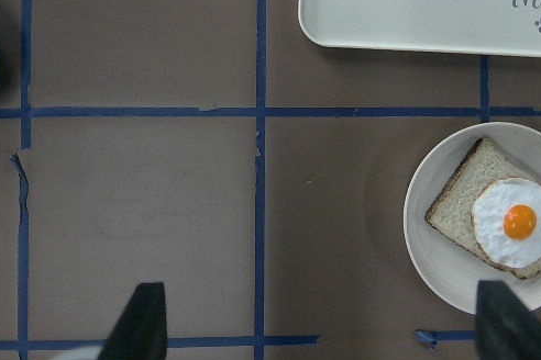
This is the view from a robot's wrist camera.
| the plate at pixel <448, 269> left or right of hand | Right. |
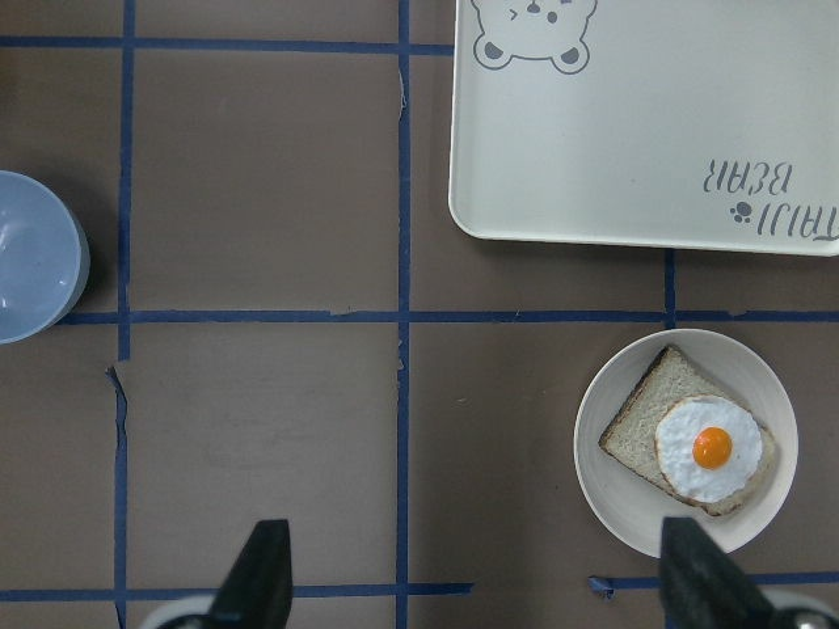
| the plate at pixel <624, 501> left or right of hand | Right. |
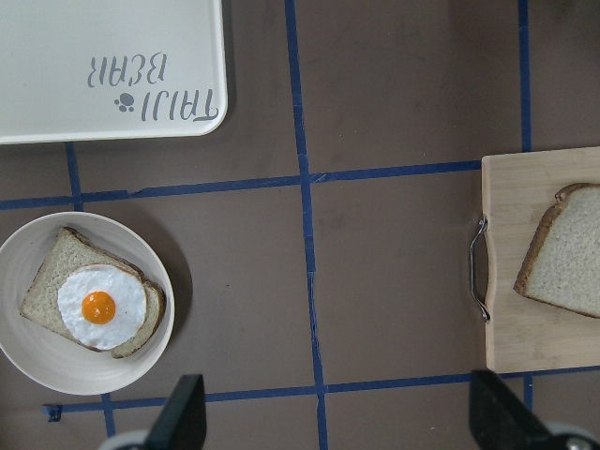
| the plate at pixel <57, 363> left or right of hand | Left. |
